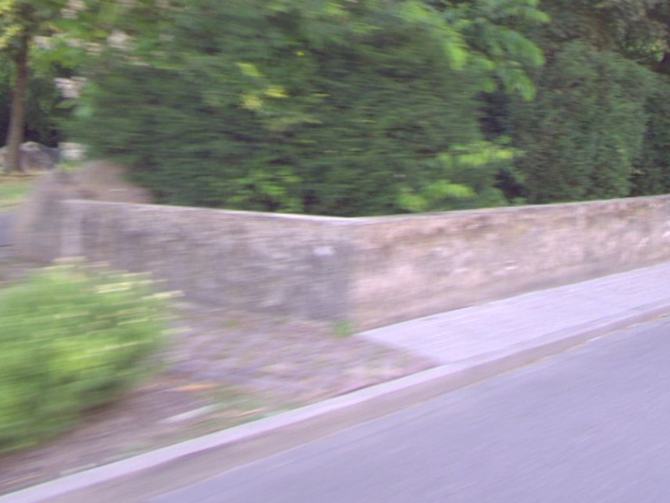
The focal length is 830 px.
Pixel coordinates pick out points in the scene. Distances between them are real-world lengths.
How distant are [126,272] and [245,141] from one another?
1763 mm

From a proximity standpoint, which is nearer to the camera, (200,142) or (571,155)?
(200,142)

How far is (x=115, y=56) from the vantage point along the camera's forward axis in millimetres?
7942

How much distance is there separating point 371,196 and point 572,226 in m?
2.12

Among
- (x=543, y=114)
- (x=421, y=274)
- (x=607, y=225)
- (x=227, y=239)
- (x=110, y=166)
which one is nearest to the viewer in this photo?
(x=227, y=239)

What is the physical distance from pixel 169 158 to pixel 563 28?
310 inches

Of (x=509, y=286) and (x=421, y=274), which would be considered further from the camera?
(x=509, y=286)

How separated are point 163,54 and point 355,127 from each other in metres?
2.05

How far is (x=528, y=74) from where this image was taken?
10.6 meters

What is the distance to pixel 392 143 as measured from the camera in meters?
8.00

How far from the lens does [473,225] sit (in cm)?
744

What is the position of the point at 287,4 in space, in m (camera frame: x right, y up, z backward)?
(-0.40, 2.04, -7.04)

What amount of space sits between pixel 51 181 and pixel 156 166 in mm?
1040

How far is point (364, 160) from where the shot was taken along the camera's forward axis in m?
7.84

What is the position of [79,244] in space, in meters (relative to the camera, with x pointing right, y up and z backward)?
(-2.10, 0.04, -6.67)

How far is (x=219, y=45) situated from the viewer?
7.84 meters

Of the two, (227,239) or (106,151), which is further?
(106,151)

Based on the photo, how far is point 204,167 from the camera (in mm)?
7549

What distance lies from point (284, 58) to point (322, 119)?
67 cm

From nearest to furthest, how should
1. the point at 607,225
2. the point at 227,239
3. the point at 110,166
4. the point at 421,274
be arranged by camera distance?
the point at 227,239
the point at 421,274
the point at 110,166
the point at 607,225

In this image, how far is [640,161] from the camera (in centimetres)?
1542

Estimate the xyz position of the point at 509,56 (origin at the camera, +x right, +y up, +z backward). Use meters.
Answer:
(2.50, 2.74, -12.48)

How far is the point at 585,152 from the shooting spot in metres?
12.3
